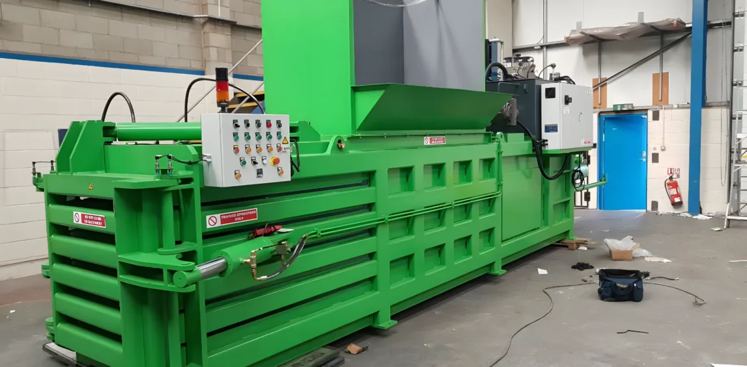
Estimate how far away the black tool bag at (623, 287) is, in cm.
421.9
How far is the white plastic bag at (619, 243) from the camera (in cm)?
573.0
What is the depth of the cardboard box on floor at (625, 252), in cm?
559.0
